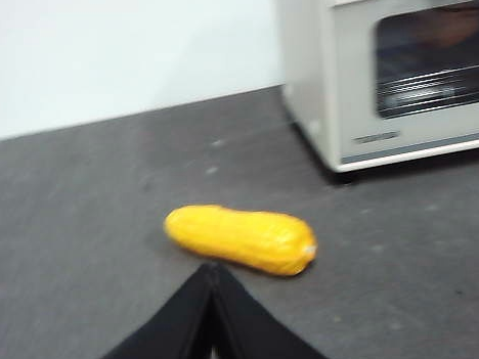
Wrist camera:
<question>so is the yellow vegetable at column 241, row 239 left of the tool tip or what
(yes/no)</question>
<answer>no</answer>
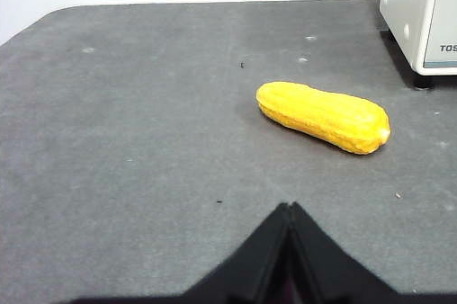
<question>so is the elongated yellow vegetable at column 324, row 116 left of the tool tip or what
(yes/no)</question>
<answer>no</answer>
